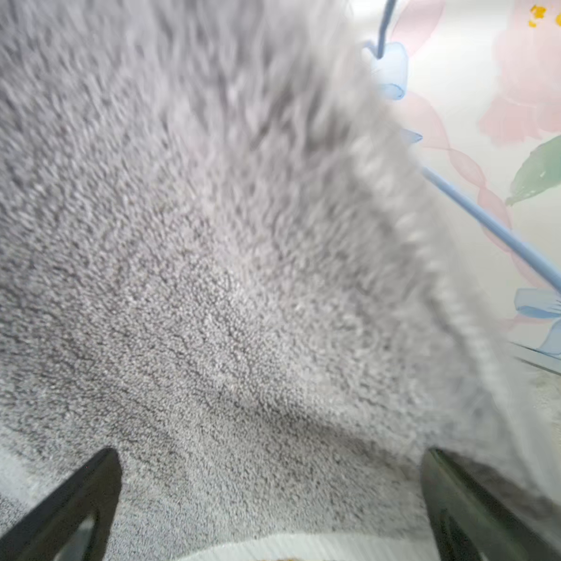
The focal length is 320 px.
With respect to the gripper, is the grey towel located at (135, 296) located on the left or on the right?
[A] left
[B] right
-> A
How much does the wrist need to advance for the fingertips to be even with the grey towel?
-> 21 mm
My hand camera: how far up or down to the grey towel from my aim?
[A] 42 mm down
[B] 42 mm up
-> B
